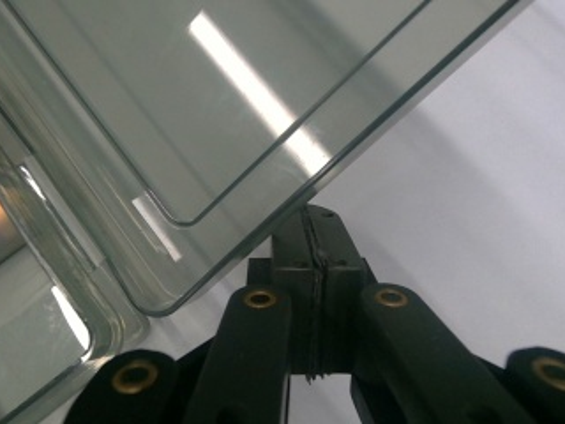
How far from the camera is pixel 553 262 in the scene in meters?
0.122

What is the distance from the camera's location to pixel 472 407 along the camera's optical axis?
0.156 ft

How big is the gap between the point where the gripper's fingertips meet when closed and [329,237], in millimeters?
25

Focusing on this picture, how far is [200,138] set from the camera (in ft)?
0.414

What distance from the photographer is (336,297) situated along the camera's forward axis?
7.8cm

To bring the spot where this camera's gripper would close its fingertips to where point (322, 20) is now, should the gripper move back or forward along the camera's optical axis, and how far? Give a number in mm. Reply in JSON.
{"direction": "forward", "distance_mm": 26}

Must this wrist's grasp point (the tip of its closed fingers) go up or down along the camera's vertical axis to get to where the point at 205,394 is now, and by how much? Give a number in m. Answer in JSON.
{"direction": "down", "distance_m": 0.018}

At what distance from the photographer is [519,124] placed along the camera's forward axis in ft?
0.435

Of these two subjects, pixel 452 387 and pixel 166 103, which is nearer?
pixel 452 387

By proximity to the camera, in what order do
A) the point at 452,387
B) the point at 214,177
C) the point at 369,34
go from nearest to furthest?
the point at 452,387, the point at 214,177, the point at 369,34

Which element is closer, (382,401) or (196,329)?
(382,401)

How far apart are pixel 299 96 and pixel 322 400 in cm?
9.2

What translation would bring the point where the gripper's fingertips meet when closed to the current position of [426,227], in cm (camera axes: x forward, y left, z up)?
(1.0, -4.1, 0.2)

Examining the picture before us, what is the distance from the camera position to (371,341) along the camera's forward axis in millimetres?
66

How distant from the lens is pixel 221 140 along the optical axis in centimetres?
12.6

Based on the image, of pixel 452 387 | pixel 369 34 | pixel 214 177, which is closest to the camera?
pixel 452 387

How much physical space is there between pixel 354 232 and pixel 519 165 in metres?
0.060

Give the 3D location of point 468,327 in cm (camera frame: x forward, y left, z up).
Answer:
(11.6, -5.5, -3.4)

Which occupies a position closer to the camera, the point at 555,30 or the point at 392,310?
the point at 392,310

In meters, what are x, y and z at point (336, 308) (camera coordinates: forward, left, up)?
(0.079, -0.011, -0.020)

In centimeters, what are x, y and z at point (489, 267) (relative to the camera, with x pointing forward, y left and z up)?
(12.0, -6.4, -1.7)

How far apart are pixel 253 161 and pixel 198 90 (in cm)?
4.3

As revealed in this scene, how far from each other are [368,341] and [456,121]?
0.094 meters

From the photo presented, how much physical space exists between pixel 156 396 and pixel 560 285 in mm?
123

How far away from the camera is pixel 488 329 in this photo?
11.6cm

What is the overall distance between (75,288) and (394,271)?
88 mm

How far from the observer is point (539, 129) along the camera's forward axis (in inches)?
5.20
